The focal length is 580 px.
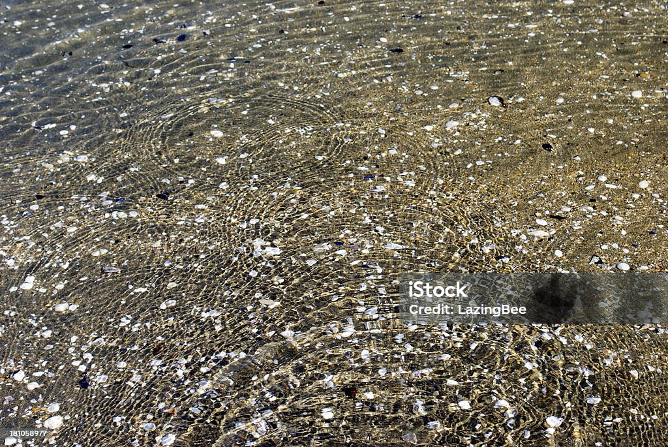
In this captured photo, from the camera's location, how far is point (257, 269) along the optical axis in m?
4.01

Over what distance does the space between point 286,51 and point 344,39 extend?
0.68m

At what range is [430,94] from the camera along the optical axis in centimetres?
557

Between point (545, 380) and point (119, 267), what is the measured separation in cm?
286

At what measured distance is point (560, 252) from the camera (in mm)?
3994

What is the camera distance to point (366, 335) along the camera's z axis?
11.6ft

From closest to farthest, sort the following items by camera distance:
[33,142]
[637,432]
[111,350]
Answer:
1. [637,432]
2. [111,350]
3. [33,142]

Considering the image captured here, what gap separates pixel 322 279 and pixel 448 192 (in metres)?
1.29

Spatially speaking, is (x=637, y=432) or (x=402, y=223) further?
(x=402, y=223)

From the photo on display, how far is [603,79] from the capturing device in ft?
18.5

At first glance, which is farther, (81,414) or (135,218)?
(135,218)

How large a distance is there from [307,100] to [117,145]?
1789 mm

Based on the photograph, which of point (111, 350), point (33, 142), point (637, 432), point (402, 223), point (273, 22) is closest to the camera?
point (637, 432)

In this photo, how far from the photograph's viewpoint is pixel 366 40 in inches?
255

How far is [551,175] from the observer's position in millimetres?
4602

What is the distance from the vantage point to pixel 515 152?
486cm

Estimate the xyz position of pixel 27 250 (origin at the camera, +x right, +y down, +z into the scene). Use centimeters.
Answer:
(-223, 20, 426)

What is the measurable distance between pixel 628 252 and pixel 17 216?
4508 millimetres

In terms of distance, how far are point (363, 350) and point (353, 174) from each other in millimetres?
1716

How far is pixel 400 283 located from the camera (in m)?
3.85

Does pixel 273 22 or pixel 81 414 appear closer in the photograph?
pixel 81 414

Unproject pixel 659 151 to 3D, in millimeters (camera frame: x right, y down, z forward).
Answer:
(2668, -588, 4781)

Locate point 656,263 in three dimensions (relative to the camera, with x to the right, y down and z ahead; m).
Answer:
(2.15, 0.27, 3.90)
